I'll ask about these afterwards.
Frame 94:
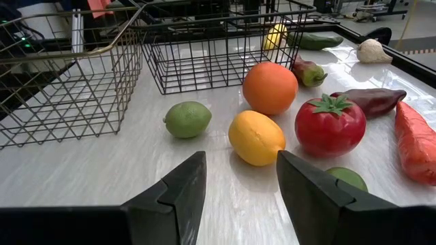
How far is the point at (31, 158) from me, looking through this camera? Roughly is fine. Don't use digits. two hundred eighty-one millimetres
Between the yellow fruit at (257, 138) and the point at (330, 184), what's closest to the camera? the point at (330, 184)
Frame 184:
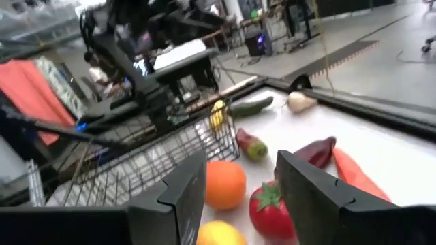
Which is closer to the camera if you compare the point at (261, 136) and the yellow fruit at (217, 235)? the yellow fruit at (217, 235)
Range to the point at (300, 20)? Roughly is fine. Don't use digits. four thousand six hundred forty-eight millimetres
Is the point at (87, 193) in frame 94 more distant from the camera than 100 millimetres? yep
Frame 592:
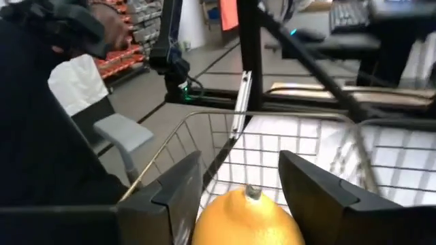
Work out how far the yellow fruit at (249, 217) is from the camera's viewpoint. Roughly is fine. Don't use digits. seventy-one millimetres
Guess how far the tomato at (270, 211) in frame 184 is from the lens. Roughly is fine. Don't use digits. two hundred thirty-nine millimetres
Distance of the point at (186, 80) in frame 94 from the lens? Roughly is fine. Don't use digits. four hundred fifty-one millimetres
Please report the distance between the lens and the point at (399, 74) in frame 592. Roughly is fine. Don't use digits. five hundred ninety-one millimetres
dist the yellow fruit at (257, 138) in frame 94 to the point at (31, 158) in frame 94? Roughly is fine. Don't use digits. two hundred eighty-six millimetres
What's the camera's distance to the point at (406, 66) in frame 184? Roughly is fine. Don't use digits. two thousand three hundred thirty-nine millimetres
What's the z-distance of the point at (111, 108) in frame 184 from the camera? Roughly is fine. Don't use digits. one thousand eight millimetres
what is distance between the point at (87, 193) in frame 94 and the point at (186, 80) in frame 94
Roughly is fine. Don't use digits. two hundred eighty-two millimetres
